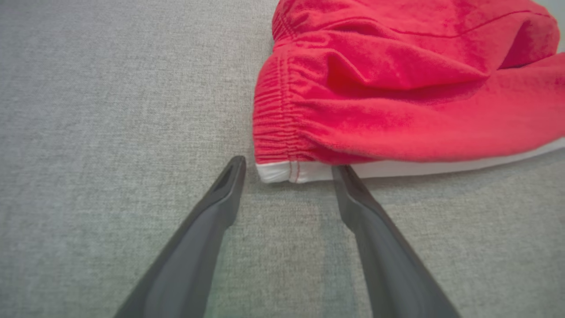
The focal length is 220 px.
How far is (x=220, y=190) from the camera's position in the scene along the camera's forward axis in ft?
0.267

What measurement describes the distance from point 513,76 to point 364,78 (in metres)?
0.119

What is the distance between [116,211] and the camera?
9.3cm

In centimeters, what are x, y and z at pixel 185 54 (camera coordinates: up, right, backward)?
(6.7, -6.7, -14.8)

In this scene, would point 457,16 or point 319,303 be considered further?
point 457,16

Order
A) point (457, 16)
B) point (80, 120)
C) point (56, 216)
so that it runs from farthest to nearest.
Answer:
1. point (457, 16)
2. point (80, 120)
3. point (56, 216)

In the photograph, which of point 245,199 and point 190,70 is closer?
point 245,199

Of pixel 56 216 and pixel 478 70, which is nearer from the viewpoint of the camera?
pixel 56 216

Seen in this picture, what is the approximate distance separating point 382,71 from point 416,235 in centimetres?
8.5

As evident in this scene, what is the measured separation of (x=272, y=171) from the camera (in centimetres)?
9.3

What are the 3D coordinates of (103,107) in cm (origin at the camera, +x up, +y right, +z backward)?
(2.5, -9.9, -11.7)

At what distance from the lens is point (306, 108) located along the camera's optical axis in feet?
0.290

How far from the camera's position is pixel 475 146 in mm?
95

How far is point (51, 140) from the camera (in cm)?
10.4

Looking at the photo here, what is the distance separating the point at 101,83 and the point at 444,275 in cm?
21.3

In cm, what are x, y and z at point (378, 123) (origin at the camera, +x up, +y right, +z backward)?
(1.2, 4.3, -9.4)

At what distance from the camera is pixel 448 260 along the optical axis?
102mm

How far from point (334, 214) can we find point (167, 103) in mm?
110

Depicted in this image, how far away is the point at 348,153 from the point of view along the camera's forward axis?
0.084 metres

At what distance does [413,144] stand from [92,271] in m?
0.140

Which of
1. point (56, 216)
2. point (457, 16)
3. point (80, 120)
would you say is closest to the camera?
point (56, 216)

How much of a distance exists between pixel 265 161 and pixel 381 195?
65 millimetres

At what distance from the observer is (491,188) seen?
12.3 cm
